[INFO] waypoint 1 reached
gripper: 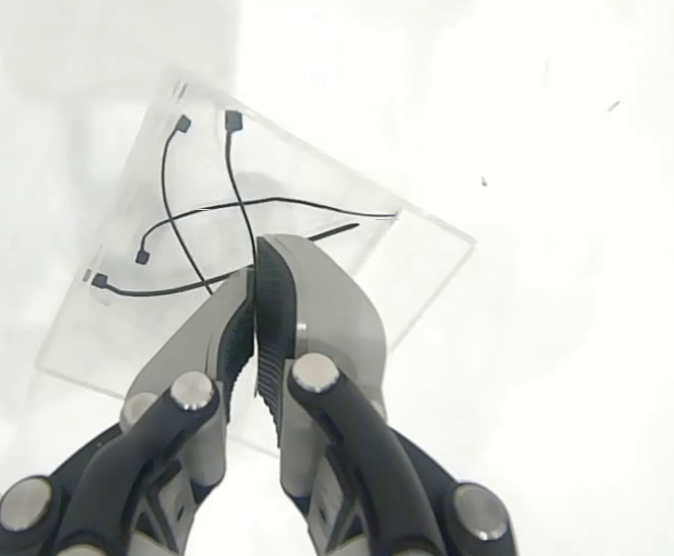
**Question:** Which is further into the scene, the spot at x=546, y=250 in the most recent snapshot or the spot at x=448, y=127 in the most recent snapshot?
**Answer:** the spot at x=546, y=250 in the most recent snapshot

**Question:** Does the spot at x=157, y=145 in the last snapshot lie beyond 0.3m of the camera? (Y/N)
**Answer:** N

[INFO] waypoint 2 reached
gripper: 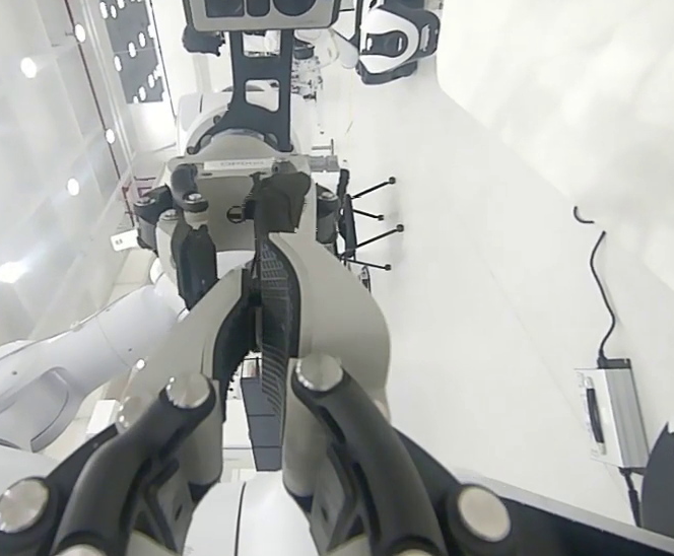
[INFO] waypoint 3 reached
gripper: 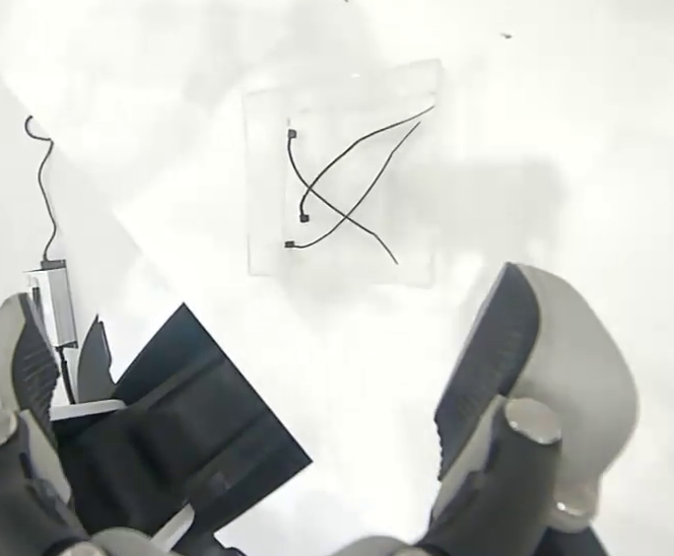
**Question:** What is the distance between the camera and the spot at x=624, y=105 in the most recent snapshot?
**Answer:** ~0.204m

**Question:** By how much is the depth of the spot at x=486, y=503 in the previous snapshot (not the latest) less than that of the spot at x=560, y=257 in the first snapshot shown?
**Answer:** 0.116m

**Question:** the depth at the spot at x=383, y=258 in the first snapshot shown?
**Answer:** ~0.176m

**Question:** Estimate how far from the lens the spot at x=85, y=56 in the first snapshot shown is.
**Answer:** ~0.122m

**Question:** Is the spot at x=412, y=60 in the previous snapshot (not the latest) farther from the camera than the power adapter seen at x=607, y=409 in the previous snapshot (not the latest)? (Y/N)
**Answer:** Y

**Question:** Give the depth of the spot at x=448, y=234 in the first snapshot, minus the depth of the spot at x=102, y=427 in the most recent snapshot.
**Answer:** -0.451m

